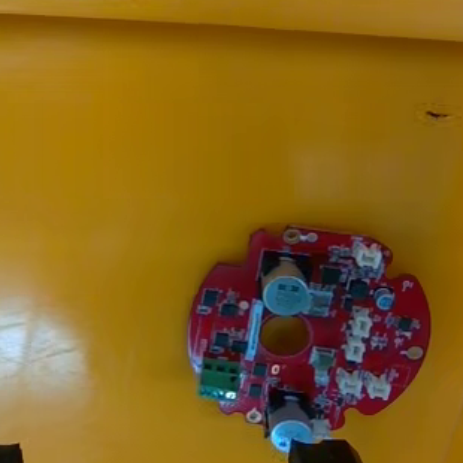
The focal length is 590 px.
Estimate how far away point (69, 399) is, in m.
0.242
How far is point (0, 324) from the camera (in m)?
0.225
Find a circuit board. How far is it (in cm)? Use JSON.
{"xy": [353, 333], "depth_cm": 21.6}
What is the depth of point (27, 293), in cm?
22.0
